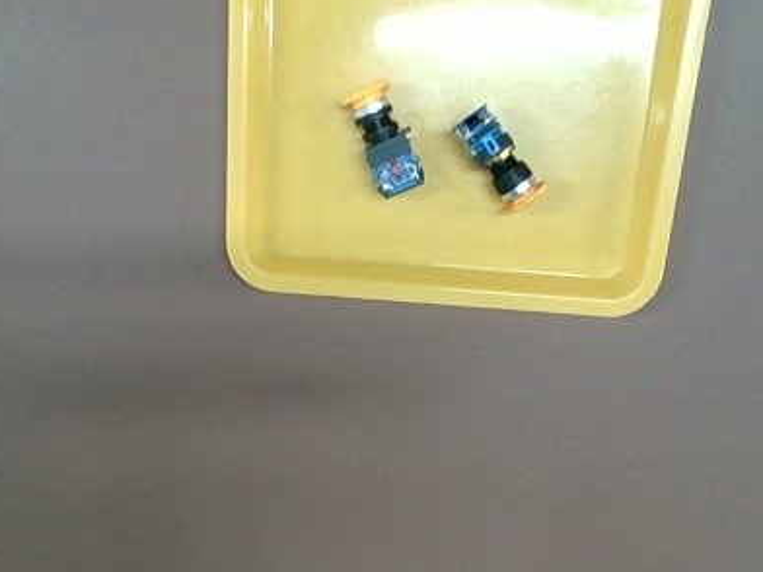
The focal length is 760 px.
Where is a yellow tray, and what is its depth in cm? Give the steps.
Location: (571, 32)
Endpoints: (230, 103), (685, 129)
Size in the image = sqrt((685 - 230)^2 + (129 - 103)^2) = 456 px
Actual size ≈ 33.0 cm
Depth = focal length * actual size / size in the image = 760 * 33.0 / 456 = 55.0 cm
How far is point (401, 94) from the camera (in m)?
0.566
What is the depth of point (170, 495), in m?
0.675
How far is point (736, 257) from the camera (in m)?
0.581
